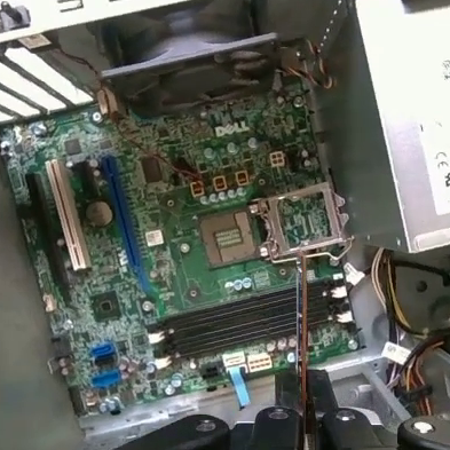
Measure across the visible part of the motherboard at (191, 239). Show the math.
True size ≈ 24.6 cm
Endpoints: (37, 274), (340, 206)
Size in the image = √((340 − 37)² + (274 − 206)²) = 311 px
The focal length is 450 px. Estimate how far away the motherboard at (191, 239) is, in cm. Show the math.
Distance = focal length × true size ÷ size in the image = 450 × 24.6 ÷ 311 = 35.6 cm
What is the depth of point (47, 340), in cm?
35.9
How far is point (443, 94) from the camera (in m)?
0.224
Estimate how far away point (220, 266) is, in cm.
36.5
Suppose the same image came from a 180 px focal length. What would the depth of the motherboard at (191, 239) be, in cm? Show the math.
Distance = focal length × true size ÷ size in the image = 180 × 24.6 ÷ 311 = 14.2 cm
